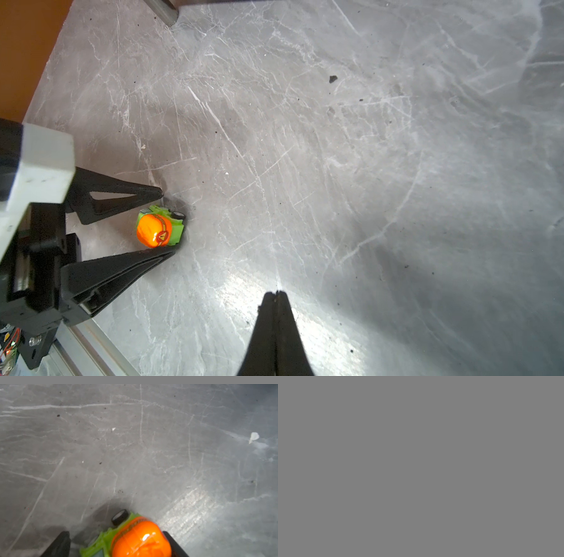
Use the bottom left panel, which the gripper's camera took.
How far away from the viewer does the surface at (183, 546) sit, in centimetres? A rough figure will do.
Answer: Estimated at 12 cm.
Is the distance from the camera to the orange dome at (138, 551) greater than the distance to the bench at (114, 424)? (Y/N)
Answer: N
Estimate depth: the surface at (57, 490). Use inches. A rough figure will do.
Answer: I'd estimate 4 in.
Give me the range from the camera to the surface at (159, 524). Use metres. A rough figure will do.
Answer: I'd estimate 0.11 m.
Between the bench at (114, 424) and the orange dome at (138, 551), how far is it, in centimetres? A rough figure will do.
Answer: Straight line: 9 cm.
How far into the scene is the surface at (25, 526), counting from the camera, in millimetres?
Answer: About 90 mm.
